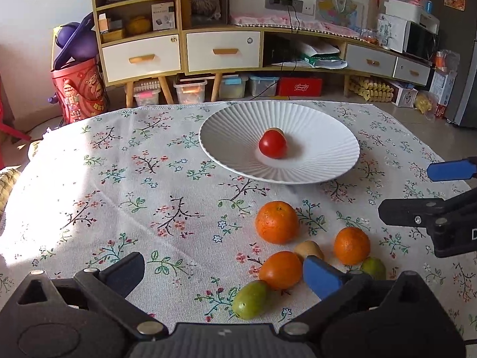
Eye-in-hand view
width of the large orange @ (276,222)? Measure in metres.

Probably around 0.042 metres.

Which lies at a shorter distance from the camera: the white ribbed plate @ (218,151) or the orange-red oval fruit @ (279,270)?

The orange-red oval fruit.

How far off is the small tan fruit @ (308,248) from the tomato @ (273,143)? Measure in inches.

~6.2 inches

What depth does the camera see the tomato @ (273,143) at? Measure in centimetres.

The camera is 31.1 centimetres from the tomato @ (273,143).

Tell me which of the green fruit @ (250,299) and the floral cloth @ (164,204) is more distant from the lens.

The floral cloth is the more distant one.

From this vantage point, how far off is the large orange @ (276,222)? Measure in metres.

Somewhere near 0.217 metres.

